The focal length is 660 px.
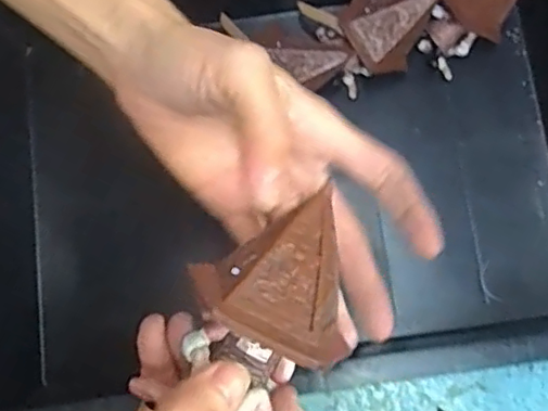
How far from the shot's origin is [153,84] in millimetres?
272

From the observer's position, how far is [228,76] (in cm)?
24.9

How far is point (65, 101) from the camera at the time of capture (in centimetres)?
56.1

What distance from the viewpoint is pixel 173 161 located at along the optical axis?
30.3cm

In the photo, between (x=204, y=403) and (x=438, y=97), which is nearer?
(x=204, y=403)

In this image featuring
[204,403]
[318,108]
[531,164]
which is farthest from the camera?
[531,164]

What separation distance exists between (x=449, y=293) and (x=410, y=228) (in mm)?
233

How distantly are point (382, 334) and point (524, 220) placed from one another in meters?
0.261

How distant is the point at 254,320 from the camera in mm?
233

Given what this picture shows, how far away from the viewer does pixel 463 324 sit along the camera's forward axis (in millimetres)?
493

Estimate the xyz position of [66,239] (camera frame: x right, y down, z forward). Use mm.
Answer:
(-170, 27, 564)

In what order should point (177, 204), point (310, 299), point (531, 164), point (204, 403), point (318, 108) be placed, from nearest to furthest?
point (204, 403) < point (310, 299) < point (318, 108) < point (531, 164) < point (177, 204)

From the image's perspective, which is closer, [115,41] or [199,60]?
[199,60]

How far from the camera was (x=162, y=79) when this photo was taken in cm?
26.7

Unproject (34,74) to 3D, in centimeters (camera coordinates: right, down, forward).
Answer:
(-19.7, -10.9, 55.7)

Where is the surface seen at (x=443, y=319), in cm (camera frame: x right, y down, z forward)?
(12.7, 8.5, 49.7)

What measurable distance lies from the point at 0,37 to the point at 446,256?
15.66 inches

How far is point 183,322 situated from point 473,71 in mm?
357

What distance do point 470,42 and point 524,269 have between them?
17.9cm

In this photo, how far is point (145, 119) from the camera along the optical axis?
11.67 inches

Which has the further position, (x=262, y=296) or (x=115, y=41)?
(x=115, y=41)

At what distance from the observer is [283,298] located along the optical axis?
0.242m

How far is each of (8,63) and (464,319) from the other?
0.417 m
